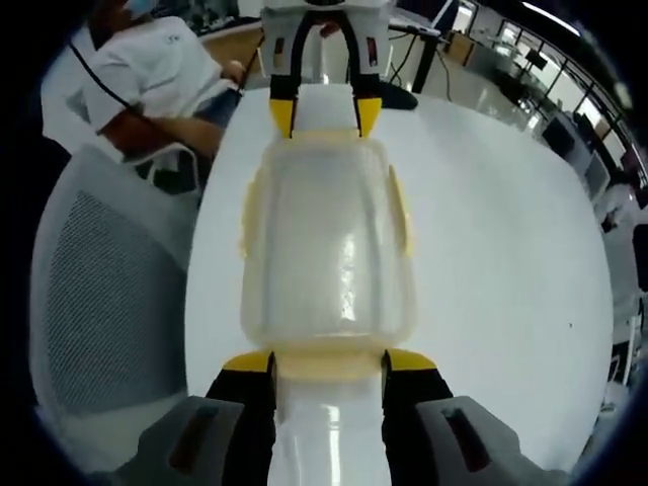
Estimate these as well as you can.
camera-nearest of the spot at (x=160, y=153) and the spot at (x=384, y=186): The spot at (x=384, y=186)
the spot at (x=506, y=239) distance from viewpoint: 22.5 cm
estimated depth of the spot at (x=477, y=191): 24.9 cm
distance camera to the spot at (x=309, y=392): 16.5 cm
